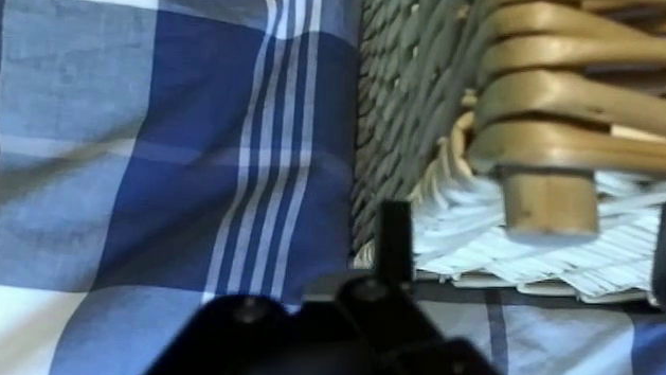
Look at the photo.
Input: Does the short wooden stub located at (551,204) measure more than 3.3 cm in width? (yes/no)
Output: No
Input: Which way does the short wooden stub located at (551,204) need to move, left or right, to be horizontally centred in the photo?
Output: left
